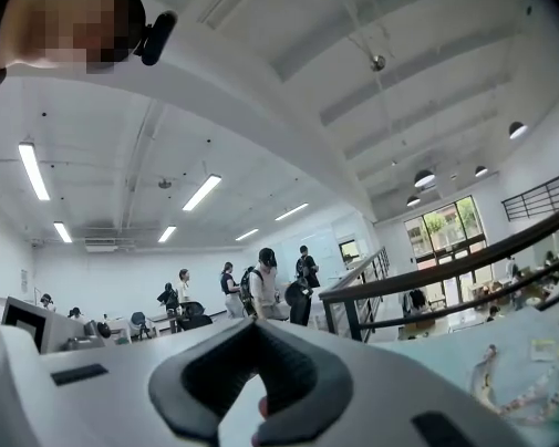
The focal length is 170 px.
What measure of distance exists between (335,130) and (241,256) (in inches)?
195.09

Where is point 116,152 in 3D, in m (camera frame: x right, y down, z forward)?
(-2.449, -1.178, 1.805)

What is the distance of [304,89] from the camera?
229.4cm

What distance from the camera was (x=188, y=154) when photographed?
8.990 feet

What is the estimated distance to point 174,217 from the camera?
14.846 feet

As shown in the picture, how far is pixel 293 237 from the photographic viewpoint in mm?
5680

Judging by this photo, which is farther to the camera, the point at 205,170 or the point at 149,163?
the point at 205,170

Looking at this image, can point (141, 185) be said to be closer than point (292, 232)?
Yes

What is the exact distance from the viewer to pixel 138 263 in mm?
3978

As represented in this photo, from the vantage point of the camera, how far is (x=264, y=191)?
501.7 cm

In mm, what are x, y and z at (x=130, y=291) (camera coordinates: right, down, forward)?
(-4347, 1933, 3533)

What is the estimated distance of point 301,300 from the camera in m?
1.134

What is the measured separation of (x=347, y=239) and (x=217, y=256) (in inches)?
174.06

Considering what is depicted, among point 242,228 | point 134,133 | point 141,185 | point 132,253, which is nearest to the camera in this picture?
point 134,133

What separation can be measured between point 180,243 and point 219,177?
11.923ft

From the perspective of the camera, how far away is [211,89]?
0.693 metres

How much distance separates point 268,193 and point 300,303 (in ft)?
14.156

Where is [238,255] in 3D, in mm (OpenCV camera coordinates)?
(-1521, 1171, 6005)

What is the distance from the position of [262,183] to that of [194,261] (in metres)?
3.402

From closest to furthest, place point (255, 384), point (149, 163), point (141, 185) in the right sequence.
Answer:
point (255, 384)
point (149, 163)
point (141, 185)

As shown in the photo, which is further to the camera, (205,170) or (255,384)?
(205,170)

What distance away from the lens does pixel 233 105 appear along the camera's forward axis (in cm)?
83.2

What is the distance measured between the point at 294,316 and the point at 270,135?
1277 mm
